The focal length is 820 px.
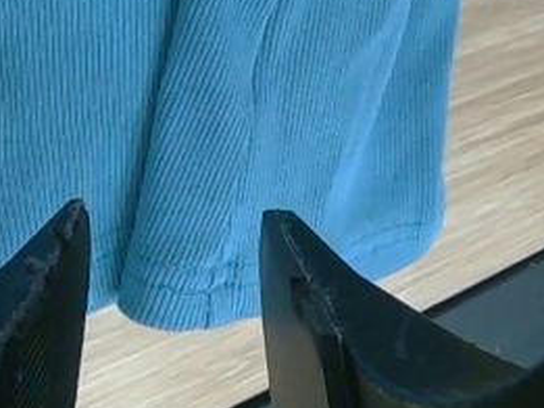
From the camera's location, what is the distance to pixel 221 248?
0.204m

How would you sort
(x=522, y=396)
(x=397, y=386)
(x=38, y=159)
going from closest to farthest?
1. (x=522, y=396)
2. (x=397, y=386)
3. (x=38, y=159)

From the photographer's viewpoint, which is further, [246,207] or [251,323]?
[251,323]

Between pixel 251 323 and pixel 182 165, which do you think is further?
pixel 251 323

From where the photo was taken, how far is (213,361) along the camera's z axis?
0.845 feet

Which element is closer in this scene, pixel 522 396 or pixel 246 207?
pixel 522 396

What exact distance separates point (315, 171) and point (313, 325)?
0.445ft

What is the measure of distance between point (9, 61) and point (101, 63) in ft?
0.076

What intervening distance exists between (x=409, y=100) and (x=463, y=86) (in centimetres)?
3.8

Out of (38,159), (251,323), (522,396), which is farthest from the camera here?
(251,323)

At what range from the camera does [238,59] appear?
19.2 cm

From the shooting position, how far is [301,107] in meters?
0.215

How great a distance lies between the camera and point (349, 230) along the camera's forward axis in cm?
25.0

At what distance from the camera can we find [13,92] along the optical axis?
173mm

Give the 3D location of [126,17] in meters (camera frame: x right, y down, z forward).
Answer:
(-0.034, -0.043, 0.185)

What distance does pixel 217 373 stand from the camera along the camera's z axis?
0.261 meters

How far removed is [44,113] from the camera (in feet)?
0.592

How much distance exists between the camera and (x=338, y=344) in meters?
0.087

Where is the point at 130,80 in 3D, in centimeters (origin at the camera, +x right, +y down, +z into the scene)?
(-3.4, -3.0, 19.3)

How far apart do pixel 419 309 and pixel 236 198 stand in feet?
0.449

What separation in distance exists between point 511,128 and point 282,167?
0.120 m

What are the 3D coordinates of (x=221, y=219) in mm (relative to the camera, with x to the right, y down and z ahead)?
(-13, 4, 201)

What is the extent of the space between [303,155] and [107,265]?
0.195ft
